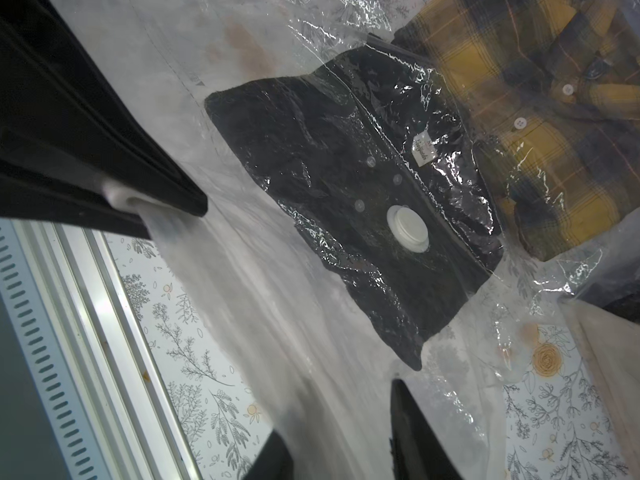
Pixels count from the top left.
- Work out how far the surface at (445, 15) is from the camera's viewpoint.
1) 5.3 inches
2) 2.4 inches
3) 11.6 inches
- 3
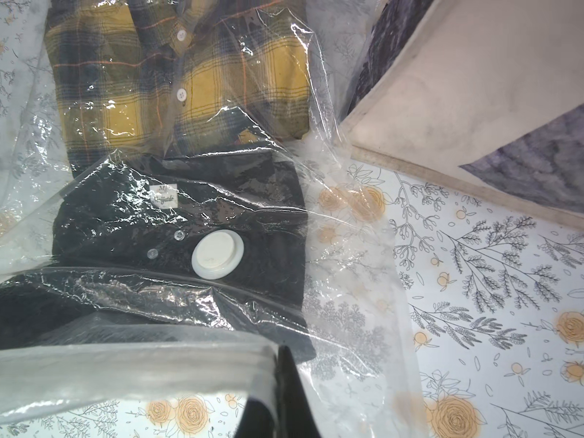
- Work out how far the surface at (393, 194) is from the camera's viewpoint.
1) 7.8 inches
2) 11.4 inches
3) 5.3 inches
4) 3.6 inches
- 2
